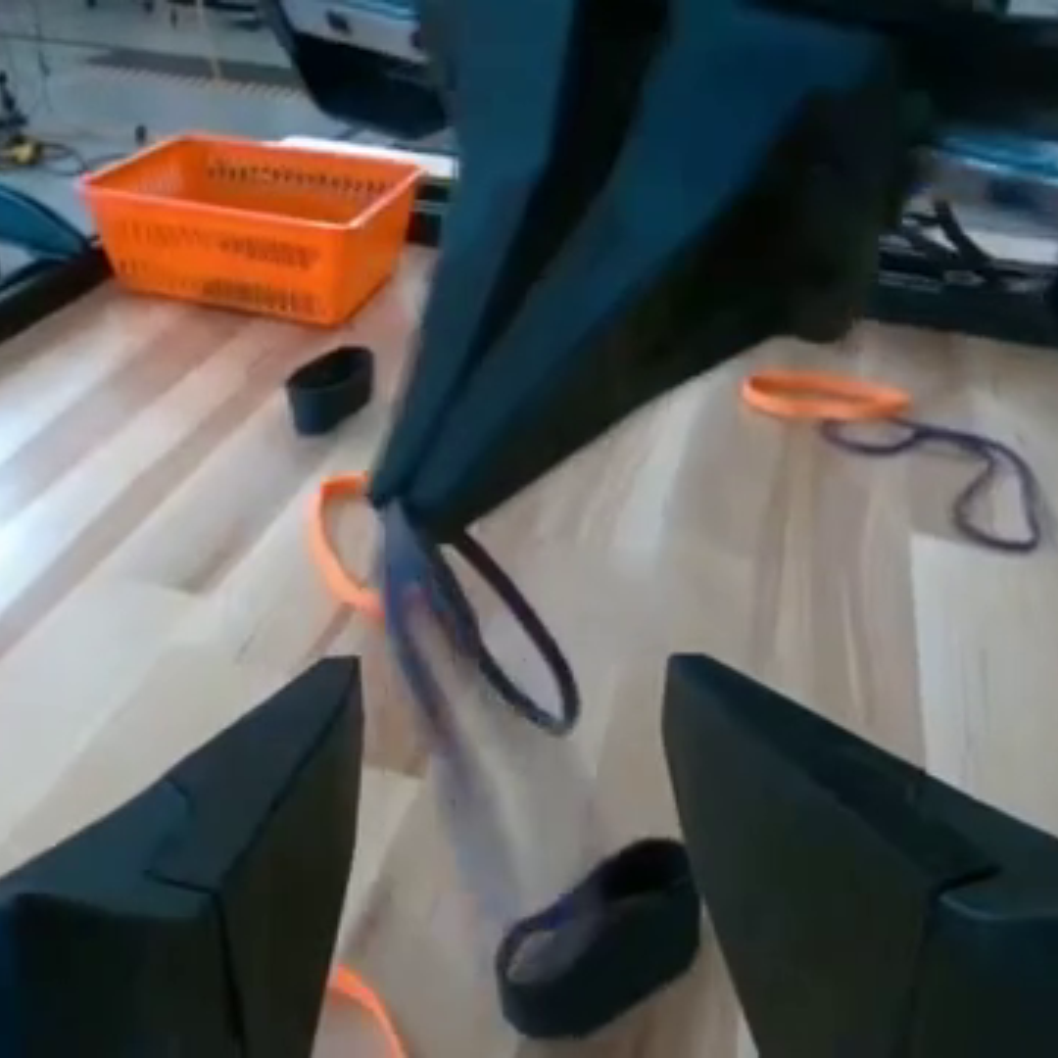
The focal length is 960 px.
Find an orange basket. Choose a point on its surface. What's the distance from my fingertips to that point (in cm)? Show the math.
Where the fingertips would meet: at (526, 703), depth ~ 11.0 cm
Orange basket: at (245, 224), depth ~ 45.8 cm
Forward = object depth - fingertip depth = 45.8 - 11.0 = 34.8 cm
Right of the fingertips ~ -10.3 cm
Down from the fingertips ~ -16.9 cm
Straight-line distance = sqrt(forward**2 + right**2 + down**2) = sqrt(34.8**2 + (-10.3)**2 + (-16.9)**2) = 40.0 cm
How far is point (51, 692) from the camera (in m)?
0.277
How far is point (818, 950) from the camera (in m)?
0.073
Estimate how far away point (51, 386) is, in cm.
42.2
